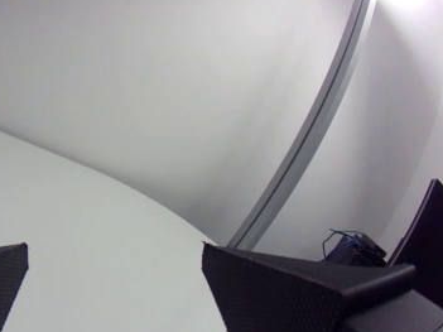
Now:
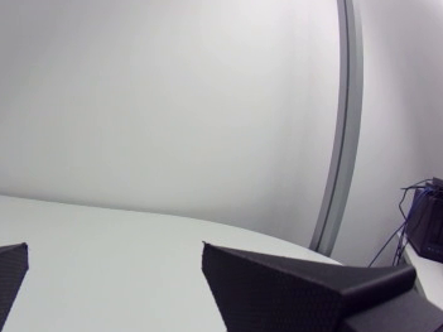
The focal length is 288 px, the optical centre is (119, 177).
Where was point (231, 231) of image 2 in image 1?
[161, 205]
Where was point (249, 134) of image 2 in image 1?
[207, 123]
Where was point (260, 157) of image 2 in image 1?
[210, 146]
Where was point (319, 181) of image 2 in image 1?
[258, 187]
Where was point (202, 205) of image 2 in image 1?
[142, 172]
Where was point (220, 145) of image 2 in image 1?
[176, 124]
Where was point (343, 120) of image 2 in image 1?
[299, 146]
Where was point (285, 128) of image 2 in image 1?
[243, 129]
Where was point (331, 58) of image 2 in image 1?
[311, 85]
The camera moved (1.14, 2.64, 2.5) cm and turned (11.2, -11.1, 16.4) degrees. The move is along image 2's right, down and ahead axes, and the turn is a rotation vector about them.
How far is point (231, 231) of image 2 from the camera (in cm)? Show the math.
In image 1: (161, 205)
Lens distortion: too large to triangulate
Depth ≈ 69.3 cm
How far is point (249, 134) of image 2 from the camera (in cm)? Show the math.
In image 1: (207, 123)
Lens distortion: too large to triangulate
Depth ≈ 75.8 cm
